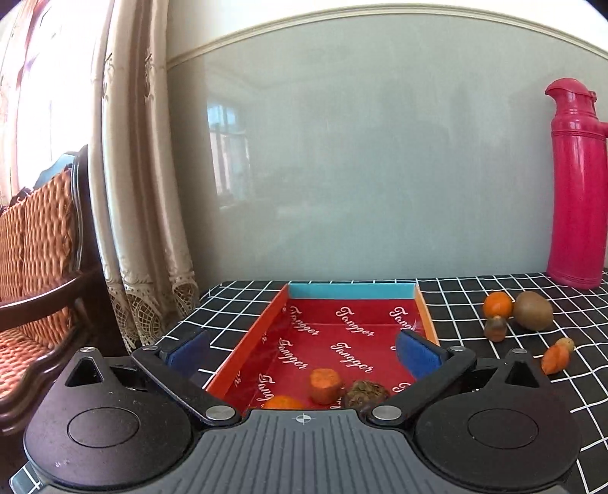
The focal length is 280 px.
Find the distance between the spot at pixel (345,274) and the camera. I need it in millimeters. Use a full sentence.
The distance from the camera to the spot at pixel (345,274) is 565 mm.
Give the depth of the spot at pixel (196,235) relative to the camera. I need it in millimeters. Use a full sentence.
Along the camera's viewing axis, the spot at pixel (196,235) is 632 mm out.
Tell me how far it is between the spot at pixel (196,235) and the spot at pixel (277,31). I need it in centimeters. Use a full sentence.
Taking depth into account, the spot at pixel (196,235) and the spot at pixel (277,31) are 50.0 cm apart.
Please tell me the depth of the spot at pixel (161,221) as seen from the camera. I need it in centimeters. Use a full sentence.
Along the camera's viewing axis, the spot at pixel (161,221) is 54.5 cm out.
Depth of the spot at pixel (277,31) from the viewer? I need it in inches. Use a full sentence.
The z-distance from the camera to the spot at pixel (277,31) is 17.6 in.
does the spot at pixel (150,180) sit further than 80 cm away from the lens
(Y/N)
N.
